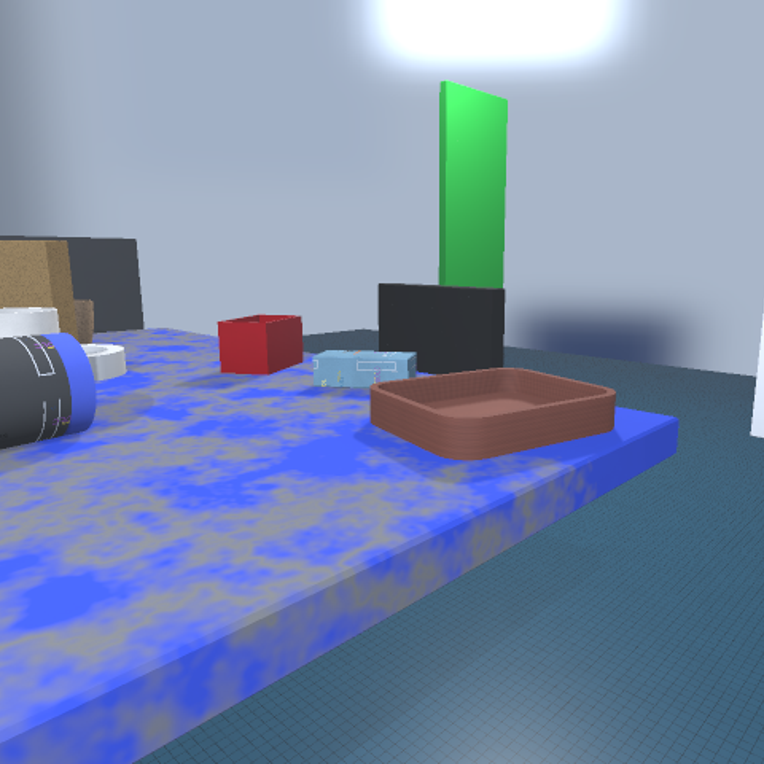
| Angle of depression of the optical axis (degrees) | 11 |
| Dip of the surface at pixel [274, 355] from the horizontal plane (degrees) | 90 |
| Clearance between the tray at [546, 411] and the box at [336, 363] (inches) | 2.6 |
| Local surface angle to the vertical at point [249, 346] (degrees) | 0 |
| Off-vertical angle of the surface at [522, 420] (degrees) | 1 |
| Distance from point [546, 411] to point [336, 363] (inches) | 9.4 |
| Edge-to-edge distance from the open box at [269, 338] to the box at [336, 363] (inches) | 2.5 |
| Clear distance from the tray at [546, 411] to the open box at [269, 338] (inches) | 8.0 |
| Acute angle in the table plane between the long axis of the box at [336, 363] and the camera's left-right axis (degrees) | 14 |
